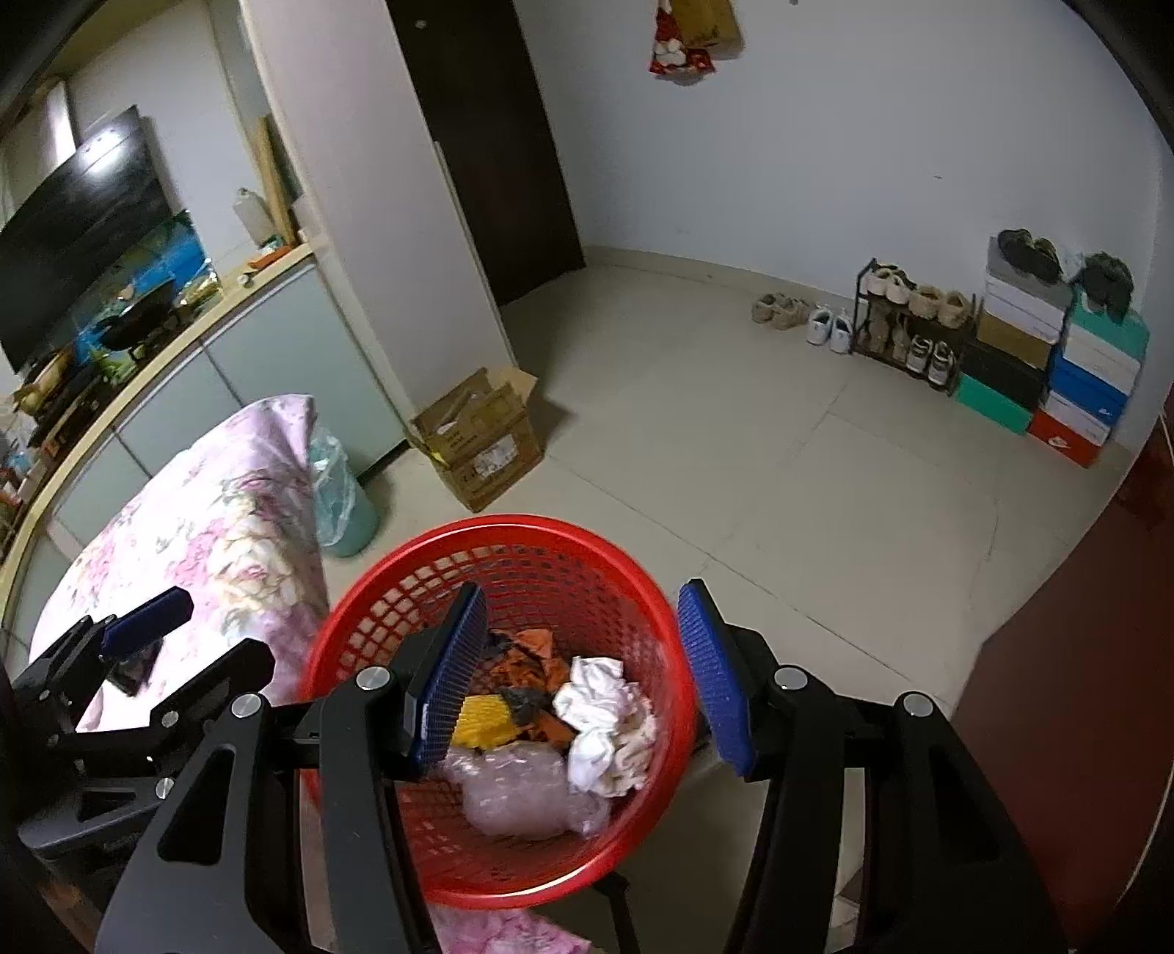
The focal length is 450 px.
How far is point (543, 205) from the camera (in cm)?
195.7
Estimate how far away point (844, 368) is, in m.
1.258
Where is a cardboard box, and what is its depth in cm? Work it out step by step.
Position in the image: (478, 439)
Edges: (437, 473), (528, 398)
Size in the image = sqrt((528 - 437)^2 + (473 - 398)^2) = 118 px
Actual size: about 29.8 cm
Depth = focal length * actual size / size in the image = 450 * 29.8 / 118 = 113.6 cm
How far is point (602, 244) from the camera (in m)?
2.166
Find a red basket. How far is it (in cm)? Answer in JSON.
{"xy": [552, 574], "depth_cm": 26.0}
